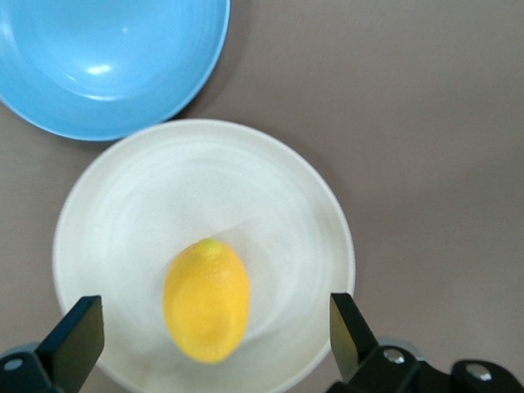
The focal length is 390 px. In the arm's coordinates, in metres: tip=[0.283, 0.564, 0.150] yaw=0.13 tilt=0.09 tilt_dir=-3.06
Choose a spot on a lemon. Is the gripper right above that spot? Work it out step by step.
Lemon: pixel (207, 284)
Spot straight below the gripper: (241, 220)
Error right in the picture ≈ -0.021 m
Error up in the picture ≈ -0.034 m
Picture right, in the arm's axes = (cos(yaw), sin(yaw)) = (cos(0.13), sin(0.13)) = (0.992, 0.130)
Picture up, in the arm's axes = (-sin(yaw), cos(yaw)) = (-0.130, 0.992)
Move = error right * picture right + error up * picture up = -0.021 * (0.992, 0.130) + (-0.034) * (-0.130, 0.992) = (-0.016, -0.036) m
Goal = tip + move = (0.283, 0.564) + (-0.016, -0.036) = (0.267, 0.528) m
Length of the move = sqrt((-0.016)^2 + (-0.036)^2) = 0.039 m
Lined up (within 0.02 m)? 0.039 >= 0.02, so no
